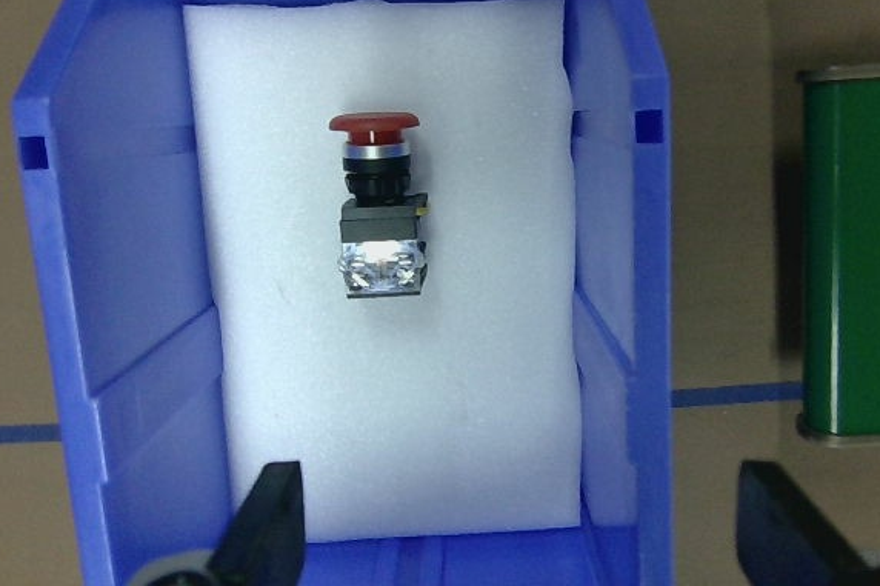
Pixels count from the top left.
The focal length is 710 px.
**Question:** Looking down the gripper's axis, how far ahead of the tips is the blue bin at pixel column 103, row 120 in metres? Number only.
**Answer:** 0.099

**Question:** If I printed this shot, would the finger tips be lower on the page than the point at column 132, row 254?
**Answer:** yes

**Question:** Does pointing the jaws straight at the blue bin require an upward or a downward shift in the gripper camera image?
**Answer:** up

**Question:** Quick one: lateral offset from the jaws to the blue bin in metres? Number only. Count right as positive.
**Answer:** -0.142

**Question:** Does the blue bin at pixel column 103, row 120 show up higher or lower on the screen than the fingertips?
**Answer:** higher

